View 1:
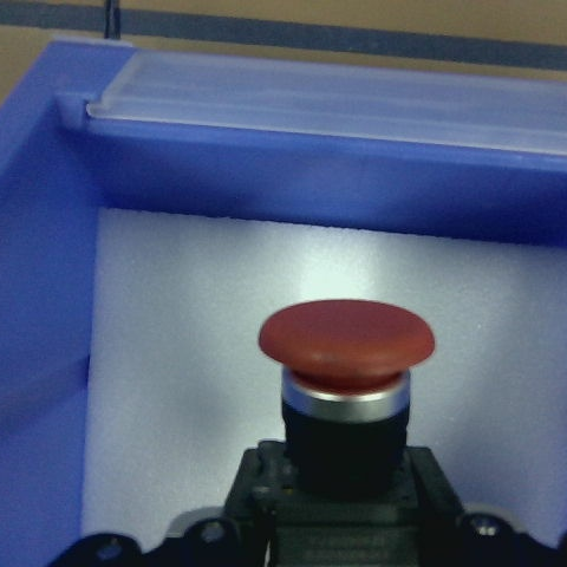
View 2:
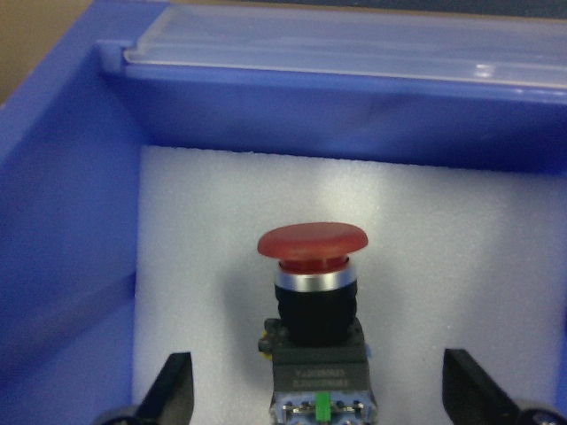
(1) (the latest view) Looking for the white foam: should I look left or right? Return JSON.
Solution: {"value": "right"}
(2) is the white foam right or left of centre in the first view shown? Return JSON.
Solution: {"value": "left"}
